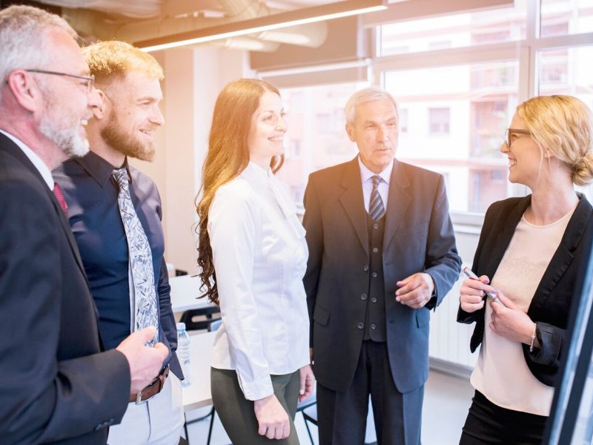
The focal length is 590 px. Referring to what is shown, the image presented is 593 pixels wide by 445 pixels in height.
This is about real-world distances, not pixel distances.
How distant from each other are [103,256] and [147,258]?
0.15 m

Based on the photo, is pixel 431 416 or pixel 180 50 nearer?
pixel 431 416

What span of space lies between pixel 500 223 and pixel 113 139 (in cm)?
139

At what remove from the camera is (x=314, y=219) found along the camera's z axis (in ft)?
8.76

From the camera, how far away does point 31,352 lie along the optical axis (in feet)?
3.51

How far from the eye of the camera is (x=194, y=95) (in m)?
6.90

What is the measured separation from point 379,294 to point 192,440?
213 cm

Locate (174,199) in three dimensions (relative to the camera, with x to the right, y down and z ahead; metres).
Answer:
(-1.50, -0.29, 7.31)

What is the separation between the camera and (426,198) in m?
2.60

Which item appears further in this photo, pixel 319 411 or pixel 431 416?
pixel 431 416

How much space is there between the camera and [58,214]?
1.22m

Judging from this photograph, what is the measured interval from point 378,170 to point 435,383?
2951mm

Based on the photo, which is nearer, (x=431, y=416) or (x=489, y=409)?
(x=489, y=409)

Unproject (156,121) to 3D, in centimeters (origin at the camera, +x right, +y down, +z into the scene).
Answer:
(-45, -32, 191)

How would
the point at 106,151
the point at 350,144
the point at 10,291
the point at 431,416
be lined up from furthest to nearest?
the point at 350,144, the point at 431,416, the point at 106,151, the point at 10,291

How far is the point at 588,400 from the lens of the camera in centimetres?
73

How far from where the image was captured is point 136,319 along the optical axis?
1.70 meters

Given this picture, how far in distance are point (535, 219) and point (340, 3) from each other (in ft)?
6.79

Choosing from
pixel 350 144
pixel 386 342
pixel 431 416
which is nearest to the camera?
pixel 386 342

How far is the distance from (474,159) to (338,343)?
3.27 m

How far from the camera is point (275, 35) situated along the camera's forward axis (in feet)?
18.3

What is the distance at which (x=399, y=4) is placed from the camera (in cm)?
523

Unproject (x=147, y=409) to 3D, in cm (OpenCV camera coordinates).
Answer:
(-43, 54, 172)
